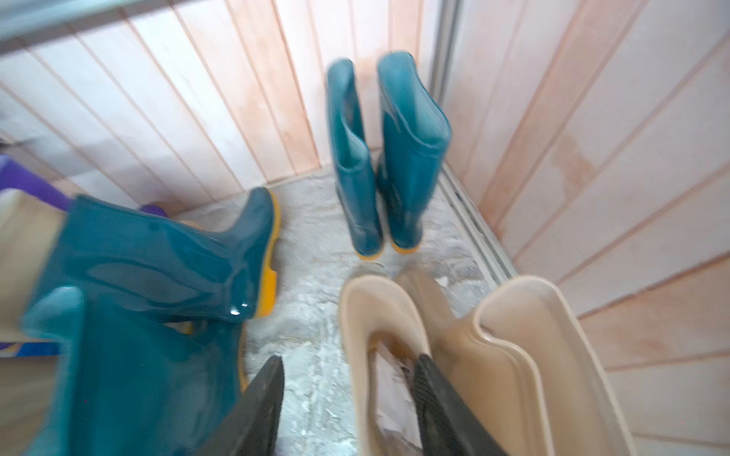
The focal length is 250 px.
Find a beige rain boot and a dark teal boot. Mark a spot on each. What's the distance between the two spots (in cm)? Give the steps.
Beige rain boot: pixel (526, 314), depth ≈ 16.3 cm
Dark teal boot: pixel (416, 129), depth ≈ 26.6 cm
Gap in the image plane ≈ 15.3 cm
Depth gap = 26.6 - 16.3 = 10.3 cm
Distance = √(gap in the image plane² + depth gap²) = √(15.3² + 10.3²) = 18.4 cm
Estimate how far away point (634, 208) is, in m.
0.27
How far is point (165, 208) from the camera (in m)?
0.62
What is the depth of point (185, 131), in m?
0.50
